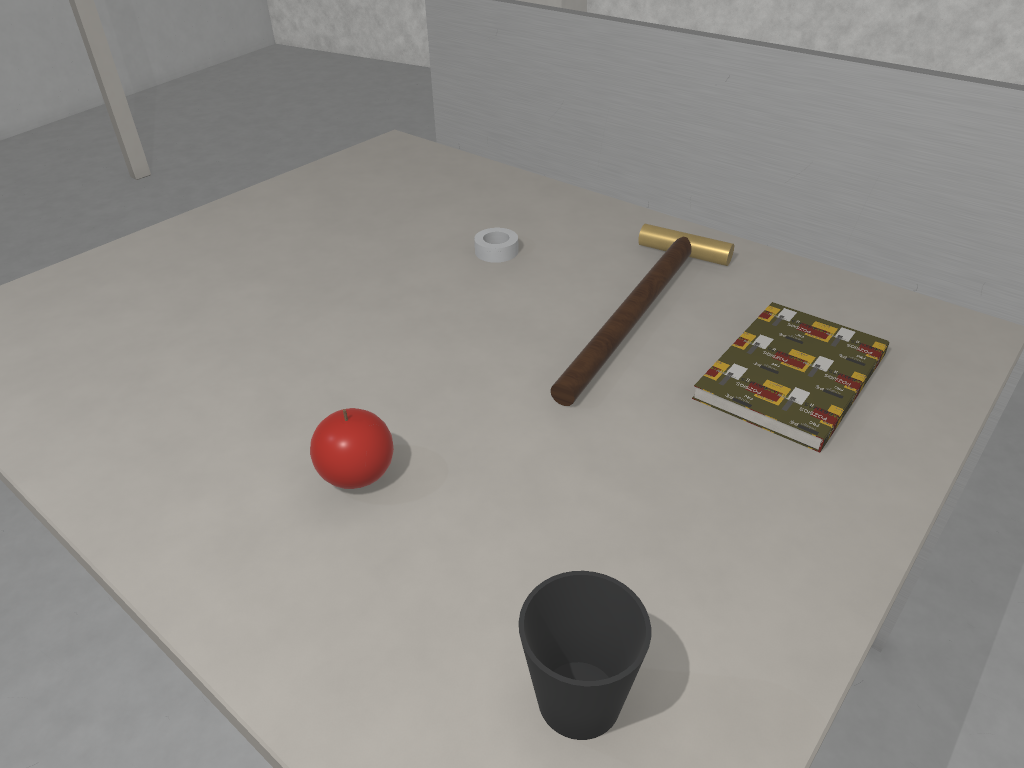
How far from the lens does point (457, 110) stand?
4.260 ft

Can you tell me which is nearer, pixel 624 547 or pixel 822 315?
pixel 624 547

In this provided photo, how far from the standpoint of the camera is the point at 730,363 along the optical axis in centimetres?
71.9

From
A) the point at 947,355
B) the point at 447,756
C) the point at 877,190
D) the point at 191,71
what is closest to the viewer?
the point at 447,756

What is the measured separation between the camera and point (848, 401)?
0.67 meters

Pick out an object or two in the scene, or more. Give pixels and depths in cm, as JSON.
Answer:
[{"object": "cup", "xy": [583, 647], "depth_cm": 48.4}, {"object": "book", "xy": [792, 374], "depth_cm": 70.4}]

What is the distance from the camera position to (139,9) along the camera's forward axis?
11.899 ft

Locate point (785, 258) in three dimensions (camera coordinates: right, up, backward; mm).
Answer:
(327, 150, -904)

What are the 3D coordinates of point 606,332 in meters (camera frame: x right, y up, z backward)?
(0.093, 0.051, -0.746)

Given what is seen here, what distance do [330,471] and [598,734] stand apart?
275mm

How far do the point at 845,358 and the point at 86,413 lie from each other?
71.5cm

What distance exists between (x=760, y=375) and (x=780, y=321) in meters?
0.10

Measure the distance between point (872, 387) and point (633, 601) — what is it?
402mm

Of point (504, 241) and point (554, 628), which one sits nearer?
point (554, 628)

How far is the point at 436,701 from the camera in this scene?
18.75 inches

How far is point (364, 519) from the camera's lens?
0.59 metres

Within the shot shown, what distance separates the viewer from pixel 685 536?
1.890ft

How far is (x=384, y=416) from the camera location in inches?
27.24
